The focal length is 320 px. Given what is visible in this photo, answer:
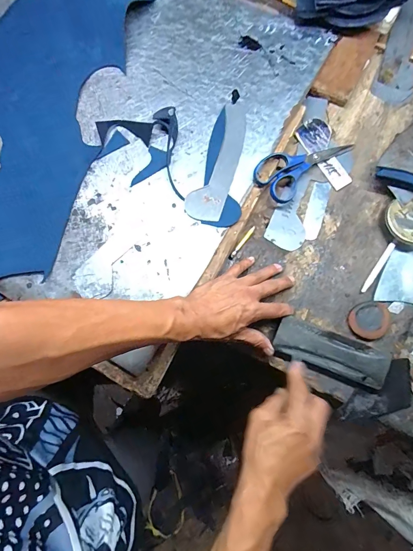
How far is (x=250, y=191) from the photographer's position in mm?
476

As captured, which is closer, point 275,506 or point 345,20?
point 275,506

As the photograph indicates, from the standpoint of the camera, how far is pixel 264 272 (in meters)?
0.454

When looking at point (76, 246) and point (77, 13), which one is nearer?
point (76, 246)

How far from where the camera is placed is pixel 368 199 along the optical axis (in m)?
0.497

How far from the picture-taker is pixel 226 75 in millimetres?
533

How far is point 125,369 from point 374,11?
0.657 m

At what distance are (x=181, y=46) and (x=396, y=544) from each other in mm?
1601

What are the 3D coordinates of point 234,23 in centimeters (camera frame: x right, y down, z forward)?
(4.8, -43.5, 55.6)

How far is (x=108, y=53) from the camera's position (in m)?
0.546

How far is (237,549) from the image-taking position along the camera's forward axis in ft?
1.016

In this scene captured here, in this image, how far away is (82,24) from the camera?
565mm

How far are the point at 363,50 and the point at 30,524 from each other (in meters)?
0.785

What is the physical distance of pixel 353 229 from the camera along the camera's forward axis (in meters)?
0.487

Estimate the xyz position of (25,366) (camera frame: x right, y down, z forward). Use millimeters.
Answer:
(-139, 70, 247)

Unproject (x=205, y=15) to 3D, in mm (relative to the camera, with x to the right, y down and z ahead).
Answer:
(-1, -457, 564)

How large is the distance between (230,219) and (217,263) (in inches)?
2.65

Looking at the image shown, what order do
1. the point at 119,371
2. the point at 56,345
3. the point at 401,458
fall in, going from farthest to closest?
the point at 401,458
the point at 119,371
the point at 56,345

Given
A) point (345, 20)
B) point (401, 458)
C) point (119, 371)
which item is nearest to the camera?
point (119, 371)

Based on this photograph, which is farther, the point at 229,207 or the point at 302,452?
the point at 229,207

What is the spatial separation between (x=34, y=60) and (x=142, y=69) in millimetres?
197

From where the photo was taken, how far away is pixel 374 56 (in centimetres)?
54.6

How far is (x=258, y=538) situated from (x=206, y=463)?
1059mm
